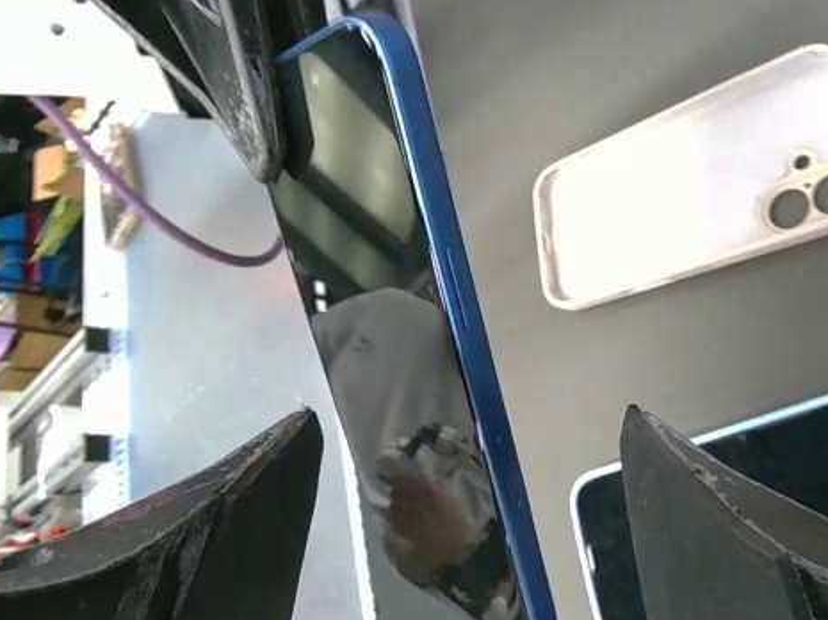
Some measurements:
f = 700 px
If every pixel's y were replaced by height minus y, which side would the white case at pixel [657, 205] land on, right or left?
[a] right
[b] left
[a]
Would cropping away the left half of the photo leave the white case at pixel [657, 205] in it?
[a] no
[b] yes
[b]
